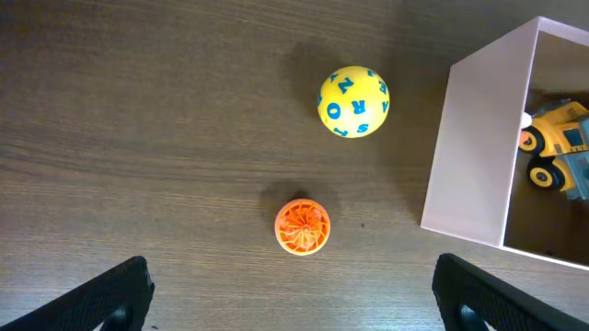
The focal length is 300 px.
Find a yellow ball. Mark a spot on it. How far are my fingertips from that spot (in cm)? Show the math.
Where the fingertips would meet: pixel (292, 271), depth ≈ 9.5 cm
Yellow ball: pixel (352, 101), depth ≈ 25.2 cm
Ahead = object depth - fingertip depth = 25.2 - 9.5 = 15.7 cm
Right of the fingertips ≈ 4.9 cm
Down from the fingertips ≈ -8.8 cm
Total distance = √(ahead² + right² + down²) = √(15.7² + 4.9² + (-8.8)²) = 18.7 cm
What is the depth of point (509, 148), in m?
0.240
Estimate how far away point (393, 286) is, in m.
0.312
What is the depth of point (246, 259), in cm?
29.2
